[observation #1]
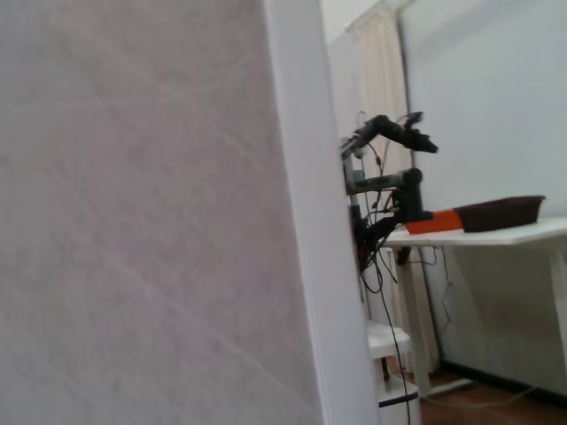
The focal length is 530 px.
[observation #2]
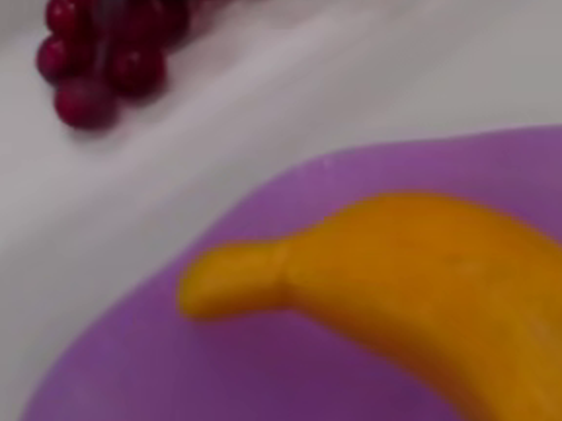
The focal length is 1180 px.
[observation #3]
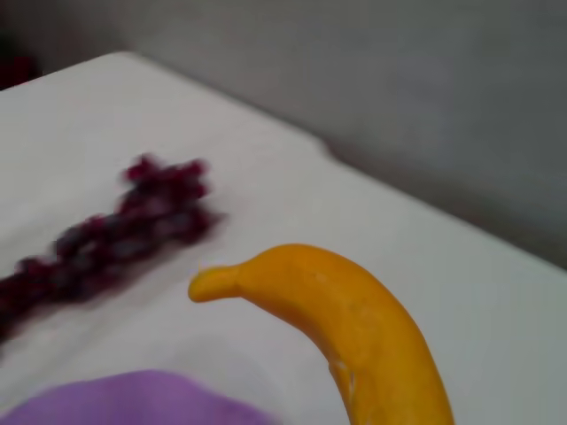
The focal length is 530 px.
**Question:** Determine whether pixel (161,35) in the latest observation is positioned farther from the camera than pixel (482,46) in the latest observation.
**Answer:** Yes.

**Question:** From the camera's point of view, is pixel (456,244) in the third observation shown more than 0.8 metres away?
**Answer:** No.

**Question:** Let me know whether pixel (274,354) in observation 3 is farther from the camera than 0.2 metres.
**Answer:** Yes.

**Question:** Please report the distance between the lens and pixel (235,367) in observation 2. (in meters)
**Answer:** Around 0.27 metres.

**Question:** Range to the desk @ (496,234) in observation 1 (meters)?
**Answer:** It's about 1.91 metres away.

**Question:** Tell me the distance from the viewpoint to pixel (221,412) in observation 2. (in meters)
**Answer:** Pixel (221,412) in observation 2 sits about 0.27 metres away.

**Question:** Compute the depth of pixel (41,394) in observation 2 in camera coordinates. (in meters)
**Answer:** Its depth is about 0.27 metres.

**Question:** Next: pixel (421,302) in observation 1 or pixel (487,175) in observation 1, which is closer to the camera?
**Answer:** It's pixel (487,175) in observation 1.

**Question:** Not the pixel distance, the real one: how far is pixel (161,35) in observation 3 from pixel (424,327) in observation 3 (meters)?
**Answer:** Around 0.57 metres, point to point.

